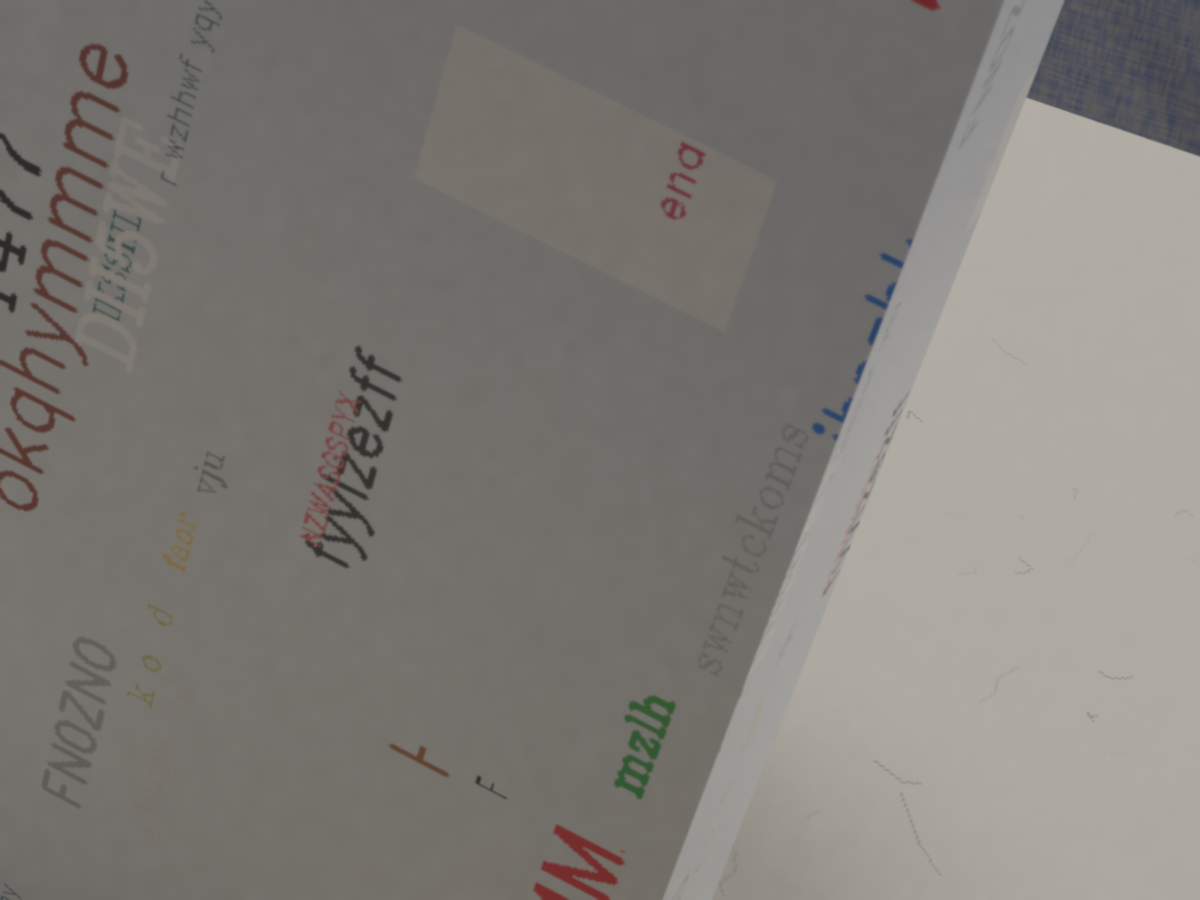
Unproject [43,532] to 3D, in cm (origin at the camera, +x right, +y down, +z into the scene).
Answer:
(-9.0, 1.3, 69.3)

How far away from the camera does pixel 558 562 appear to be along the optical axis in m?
0.649

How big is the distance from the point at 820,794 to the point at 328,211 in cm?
23.4

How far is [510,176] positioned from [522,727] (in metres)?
0.102

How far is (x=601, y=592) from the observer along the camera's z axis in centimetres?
64.8

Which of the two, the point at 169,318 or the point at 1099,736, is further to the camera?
the point at 1099,736

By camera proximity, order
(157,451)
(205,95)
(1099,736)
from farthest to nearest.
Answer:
(1099,736)
(157,451)
(205,95)

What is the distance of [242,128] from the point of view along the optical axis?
0.627 metres

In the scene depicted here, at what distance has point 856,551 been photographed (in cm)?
87.5

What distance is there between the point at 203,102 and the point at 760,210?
8.8cm

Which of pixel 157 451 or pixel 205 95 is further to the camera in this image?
pixel 157 451

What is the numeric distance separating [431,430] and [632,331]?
0.141 feet

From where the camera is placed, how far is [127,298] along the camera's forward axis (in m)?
0.656

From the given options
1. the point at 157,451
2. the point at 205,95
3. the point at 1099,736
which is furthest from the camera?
the point at 1099,736

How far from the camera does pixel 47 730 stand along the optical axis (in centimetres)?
72.0

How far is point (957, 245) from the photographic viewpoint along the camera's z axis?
0.637m

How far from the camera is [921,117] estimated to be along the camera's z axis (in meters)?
0.575

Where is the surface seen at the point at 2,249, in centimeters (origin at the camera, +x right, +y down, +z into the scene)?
(-9.2, -3.1, 66.1)

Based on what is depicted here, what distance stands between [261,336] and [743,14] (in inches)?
4.26

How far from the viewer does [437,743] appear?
2.237 ft

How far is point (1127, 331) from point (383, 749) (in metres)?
0.311

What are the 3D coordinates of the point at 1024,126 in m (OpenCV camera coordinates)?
(0.099, -0.075, 0.995)

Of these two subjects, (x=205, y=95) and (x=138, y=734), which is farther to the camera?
(x=138, y=734)
